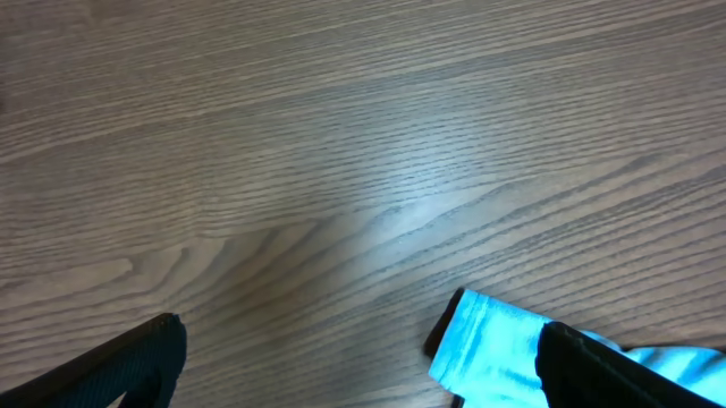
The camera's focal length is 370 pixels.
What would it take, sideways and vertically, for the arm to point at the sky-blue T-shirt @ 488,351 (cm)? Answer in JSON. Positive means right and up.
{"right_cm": 7.7, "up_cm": -10.8}

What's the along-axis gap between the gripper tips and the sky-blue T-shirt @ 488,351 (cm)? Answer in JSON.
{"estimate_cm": 9.2}

